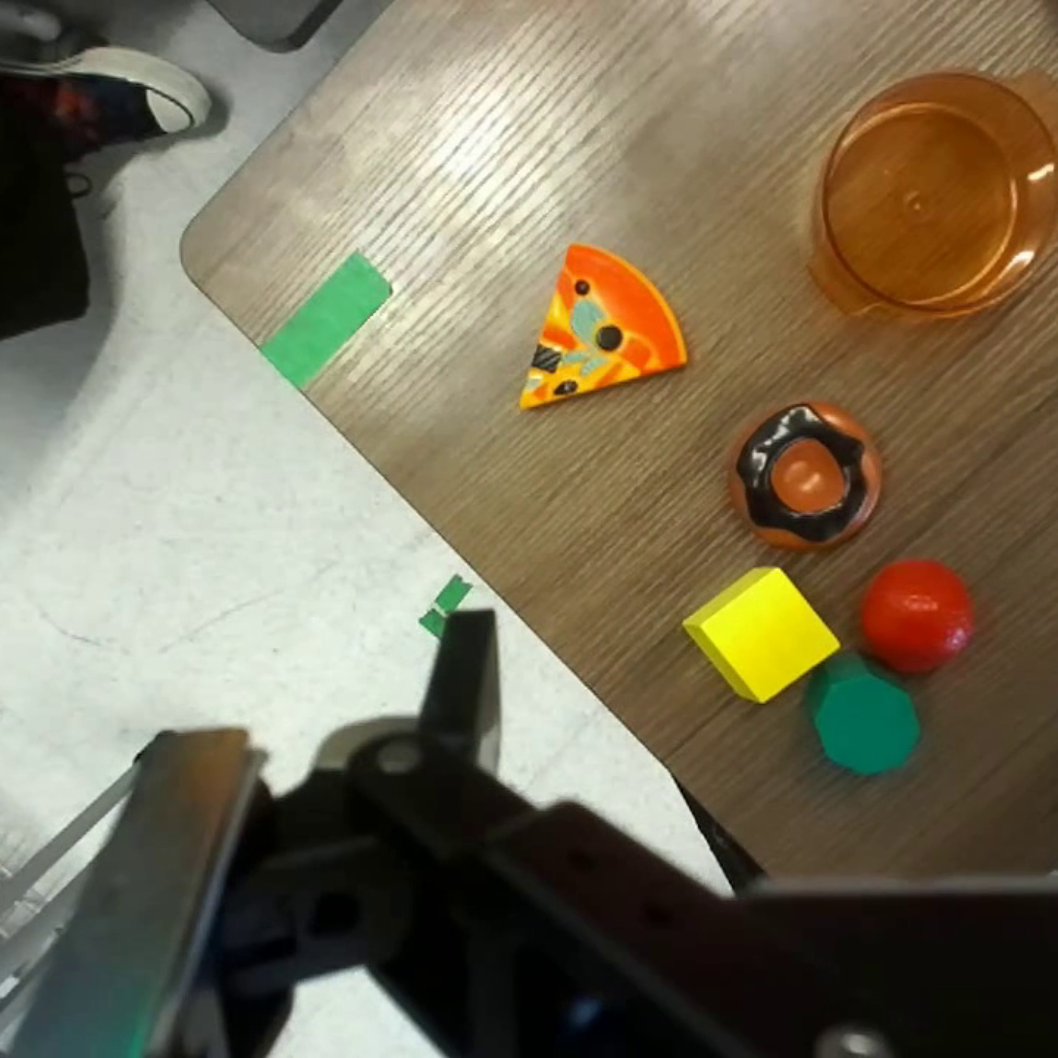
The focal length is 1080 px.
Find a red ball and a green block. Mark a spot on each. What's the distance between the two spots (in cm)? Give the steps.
Red ball: pixel (919, 619), depth ≈ 41.0 cm
Green block: pixel (860, 703), depth ≈ 41.4 cm
Difference in the image plane ≈ 3.9 cm
Depth difference = 41.4 - 41.0 = 0.4 cm
Distance = sqrt(difference in the image plane^2 + depth difference^2) = sqrt(3.9^2 + 0.4^2) = 3.9 cm
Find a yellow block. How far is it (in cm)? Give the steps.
Pixel: (761, 637)
Edges: (725, 589), (795, 678)
Size in the image = sqrt((795 - 725)^2 + (678 - 589)^2) = 113 px
True size ≈ 4.4 cm
Distance = focal length * true size / size in the image = 1080 * 4.4 / 113 = 42.1 cm
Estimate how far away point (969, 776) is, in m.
0.454
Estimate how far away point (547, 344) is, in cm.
43.1
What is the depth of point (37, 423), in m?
1.193
